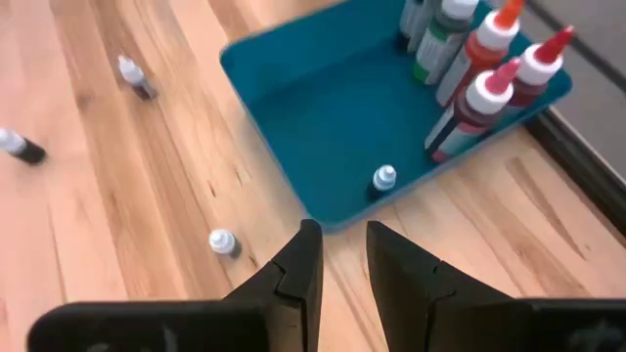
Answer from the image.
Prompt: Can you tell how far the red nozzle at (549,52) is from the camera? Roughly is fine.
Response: ~22 centimeters.

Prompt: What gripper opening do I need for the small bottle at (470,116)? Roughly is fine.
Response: ~3 centimeters.

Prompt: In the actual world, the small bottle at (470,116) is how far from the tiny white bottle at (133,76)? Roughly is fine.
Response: ~30 centimeters.

